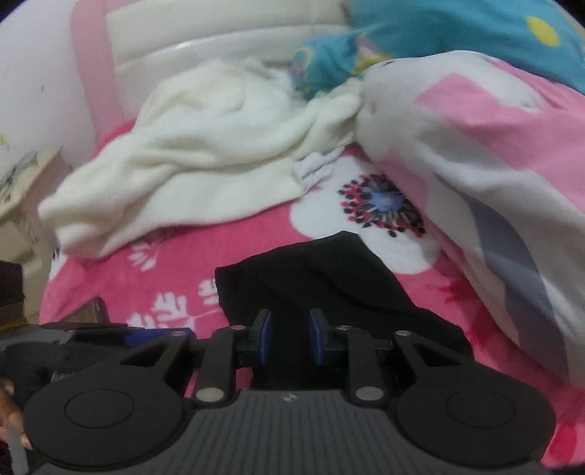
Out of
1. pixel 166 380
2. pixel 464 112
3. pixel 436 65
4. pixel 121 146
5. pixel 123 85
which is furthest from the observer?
pixel 123 85

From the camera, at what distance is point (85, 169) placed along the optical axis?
0.26 metres

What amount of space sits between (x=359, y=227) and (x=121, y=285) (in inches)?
11.09

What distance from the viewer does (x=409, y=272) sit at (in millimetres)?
264

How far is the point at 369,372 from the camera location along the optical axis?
68 mm

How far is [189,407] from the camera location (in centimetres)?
5.4

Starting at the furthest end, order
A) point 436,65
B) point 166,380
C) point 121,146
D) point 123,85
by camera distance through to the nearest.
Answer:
point 123,85 → point 121,146 → point 436,65 → point 166,380

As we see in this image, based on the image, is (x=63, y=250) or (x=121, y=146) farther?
(x=121, y=146)

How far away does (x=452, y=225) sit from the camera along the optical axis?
0.23 m

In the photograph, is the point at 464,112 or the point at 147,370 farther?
the point at 464,112

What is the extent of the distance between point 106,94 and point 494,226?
93.9 cm

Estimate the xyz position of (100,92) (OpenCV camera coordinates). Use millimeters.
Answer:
(-569, -477, 571)

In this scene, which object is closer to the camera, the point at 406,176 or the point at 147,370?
the point at 147,370

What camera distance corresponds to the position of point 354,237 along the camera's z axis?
28.1 centimetres

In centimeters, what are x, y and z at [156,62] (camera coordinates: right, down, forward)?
(-39.0, -55.5, 59.0)

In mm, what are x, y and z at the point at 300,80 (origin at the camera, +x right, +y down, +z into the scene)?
(23, -379, 524)

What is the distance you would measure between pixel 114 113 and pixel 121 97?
2.13 inches

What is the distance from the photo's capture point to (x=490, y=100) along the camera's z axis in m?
0.17

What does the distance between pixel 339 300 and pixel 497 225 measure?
15.3 centimetres

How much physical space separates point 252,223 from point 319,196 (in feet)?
0.33

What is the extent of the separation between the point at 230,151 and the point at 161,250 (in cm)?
14.8

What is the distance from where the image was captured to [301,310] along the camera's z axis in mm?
233

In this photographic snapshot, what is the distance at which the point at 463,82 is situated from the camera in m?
0.19
